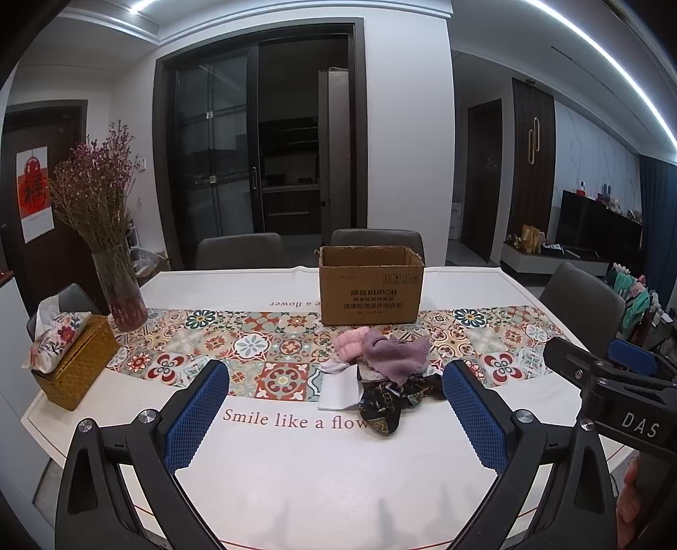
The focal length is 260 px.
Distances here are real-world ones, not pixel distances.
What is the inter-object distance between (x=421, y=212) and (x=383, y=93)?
2.755 feet

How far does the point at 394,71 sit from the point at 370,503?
1.93 m

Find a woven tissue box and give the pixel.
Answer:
(70, 362)

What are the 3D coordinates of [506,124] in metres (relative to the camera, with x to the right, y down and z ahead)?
(1.909, -1.830, 2.008)

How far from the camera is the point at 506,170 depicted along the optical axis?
224.6cm

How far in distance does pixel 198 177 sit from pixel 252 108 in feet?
2.13

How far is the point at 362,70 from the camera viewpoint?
1205 mm

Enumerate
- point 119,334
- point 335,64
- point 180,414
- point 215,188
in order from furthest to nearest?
point 335,64, point 215,188, point 119,334, point 180,414

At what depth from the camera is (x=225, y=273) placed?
2.982 feet

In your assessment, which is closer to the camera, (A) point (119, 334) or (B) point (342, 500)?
(B) point (342, 500)

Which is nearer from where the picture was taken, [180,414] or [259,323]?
[180,414]

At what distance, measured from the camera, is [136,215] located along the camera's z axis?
1.60 metres

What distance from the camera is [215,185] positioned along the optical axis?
1661mm

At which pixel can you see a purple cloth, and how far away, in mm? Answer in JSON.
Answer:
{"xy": [396, 354], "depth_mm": 434}

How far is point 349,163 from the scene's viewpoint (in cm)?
167.4

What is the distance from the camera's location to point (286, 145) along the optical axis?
332.4 cm

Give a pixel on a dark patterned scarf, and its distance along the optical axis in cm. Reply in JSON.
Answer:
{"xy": [392, 406], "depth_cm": 35.7}

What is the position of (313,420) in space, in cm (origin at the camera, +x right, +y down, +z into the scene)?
(-3.5, 21.5, 38.2)

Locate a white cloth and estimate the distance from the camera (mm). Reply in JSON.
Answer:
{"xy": [339, 387], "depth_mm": 440}

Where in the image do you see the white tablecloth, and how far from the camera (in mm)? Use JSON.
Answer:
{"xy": [322, 478], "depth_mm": 289}

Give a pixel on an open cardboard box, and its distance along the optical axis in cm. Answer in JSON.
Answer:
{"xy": [371, 284], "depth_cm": 56.2}

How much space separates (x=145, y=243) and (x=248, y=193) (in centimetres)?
99.3

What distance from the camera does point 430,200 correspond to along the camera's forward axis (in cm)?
159.1
